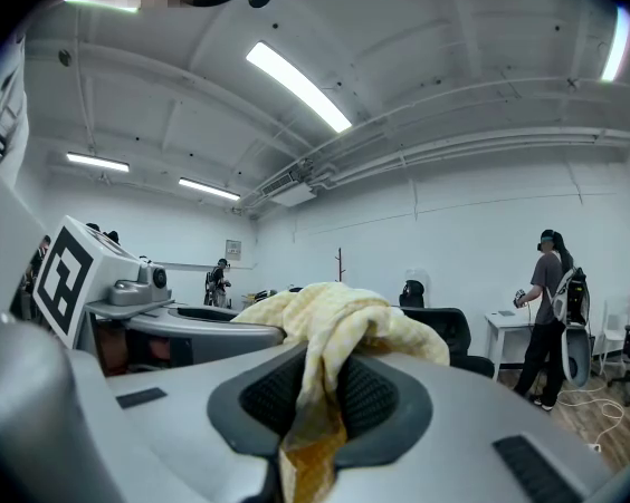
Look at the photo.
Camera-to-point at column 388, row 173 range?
About 8.1 feet

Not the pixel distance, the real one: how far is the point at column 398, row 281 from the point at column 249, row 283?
About 13.0 feet

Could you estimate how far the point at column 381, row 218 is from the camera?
About 8.0 feet

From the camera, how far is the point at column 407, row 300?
About 4.4 feet

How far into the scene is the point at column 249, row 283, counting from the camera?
About 15.2 feet

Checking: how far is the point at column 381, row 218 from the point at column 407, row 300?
About 4.9 feet

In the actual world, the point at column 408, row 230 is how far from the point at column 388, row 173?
About 3.4 feet

